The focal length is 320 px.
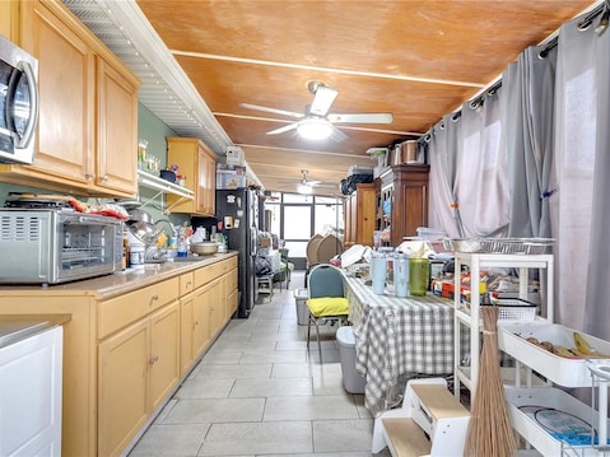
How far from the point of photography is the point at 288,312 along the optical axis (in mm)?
4955

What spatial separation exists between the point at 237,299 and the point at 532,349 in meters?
3.93

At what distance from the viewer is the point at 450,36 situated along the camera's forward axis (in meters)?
1.97

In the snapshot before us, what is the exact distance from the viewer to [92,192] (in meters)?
2.22

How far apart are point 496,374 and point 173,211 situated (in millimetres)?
3514

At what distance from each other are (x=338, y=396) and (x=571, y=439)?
1.59 metres

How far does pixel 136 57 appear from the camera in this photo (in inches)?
93.1

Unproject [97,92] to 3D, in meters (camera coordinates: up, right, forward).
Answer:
(0.81, -1.23, 1.96)

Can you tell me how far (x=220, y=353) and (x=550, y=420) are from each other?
2787mm

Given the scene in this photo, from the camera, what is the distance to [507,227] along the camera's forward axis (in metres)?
2.31

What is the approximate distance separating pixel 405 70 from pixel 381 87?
340 millimetres

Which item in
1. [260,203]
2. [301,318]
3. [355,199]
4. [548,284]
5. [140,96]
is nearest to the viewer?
[548,284]

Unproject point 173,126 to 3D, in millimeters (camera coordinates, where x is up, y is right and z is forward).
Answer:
(1187, -1519, 3811)

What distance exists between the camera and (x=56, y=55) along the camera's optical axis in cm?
165

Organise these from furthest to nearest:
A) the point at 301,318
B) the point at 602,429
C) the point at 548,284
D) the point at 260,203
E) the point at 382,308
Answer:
the point at 260,203 > the point at 301,318 > the point at 382,308 > the point at 548,284 > the point at 602,429

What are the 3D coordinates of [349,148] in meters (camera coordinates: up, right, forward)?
(1.18, 0.66, 4.70)

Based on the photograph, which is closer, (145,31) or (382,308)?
(382,308)

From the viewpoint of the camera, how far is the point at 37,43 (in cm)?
153

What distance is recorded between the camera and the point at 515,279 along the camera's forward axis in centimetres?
194

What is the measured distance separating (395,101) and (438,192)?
1.07 meters

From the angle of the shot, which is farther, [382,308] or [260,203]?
[260,203]

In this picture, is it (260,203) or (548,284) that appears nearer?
(548,284)

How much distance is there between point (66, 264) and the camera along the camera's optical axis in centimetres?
159
